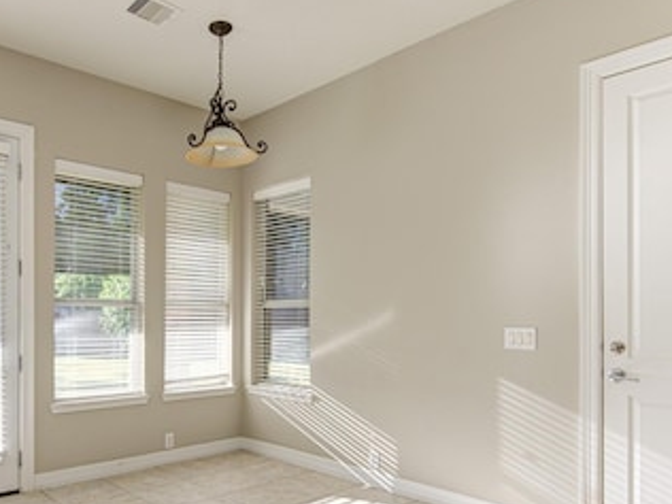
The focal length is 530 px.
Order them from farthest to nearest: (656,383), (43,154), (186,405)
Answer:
(186,405) → (43,154) → (656,383)

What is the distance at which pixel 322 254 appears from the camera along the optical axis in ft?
14.7

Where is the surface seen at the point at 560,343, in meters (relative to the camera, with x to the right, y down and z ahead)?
(1.21, 0.55, 3.25)

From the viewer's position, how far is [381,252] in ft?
13.4

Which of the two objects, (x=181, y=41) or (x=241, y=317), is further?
(x=241, y=317)

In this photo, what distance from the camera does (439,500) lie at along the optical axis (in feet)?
11.7

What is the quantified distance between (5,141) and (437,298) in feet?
10.4

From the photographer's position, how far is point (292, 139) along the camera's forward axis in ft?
15.7

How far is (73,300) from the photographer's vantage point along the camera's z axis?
3731 millimetres

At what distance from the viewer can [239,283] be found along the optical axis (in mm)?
5007

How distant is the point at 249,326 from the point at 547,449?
8.81 feet

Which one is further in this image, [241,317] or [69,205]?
[241,317]

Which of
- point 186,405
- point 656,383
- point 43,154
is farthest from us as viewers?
point 186,405

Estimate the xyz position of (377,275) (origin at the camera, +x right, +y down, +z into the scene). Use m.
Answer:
(0.26, 0.20, 4.08)

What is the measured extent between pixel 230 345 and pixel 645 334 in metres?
3.17

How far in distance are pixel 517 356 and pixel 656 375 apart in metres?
0.66

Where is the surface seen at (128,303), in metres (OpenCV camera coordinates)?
(-1.72, 0.42, 4.11)

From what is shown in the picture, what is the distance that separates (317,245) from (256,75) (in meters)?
1.42

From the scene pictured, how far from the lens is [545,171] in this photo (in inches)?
135

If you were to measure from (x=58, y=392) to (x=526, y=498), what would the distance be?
321cm

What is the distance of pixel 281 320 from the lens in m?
4.82

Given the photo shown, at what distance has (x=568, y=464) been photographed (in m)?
3.12

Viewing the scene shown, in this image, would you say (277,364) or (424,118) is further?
(277,364)
